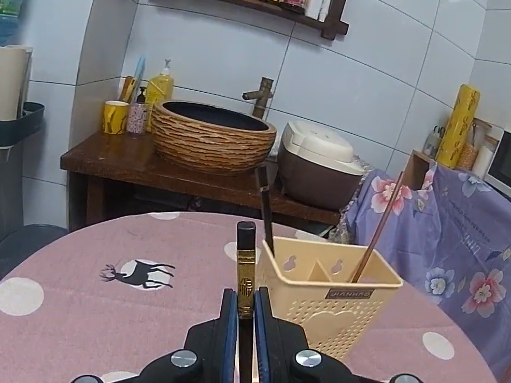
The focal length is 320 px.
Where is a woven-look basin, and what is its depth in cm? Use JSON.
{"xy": [206, 138], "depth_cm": 78.8}
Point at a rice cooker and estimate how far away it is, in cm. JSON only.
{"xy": [321, 173], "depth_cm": 79.1}
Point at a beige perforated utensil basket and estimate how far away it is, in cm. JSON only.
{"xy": [332, 309], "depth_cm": 28.4}
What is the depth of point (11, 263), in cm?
67.0
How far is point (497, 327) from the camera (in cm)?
64.1
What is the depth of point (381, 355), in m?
0.40
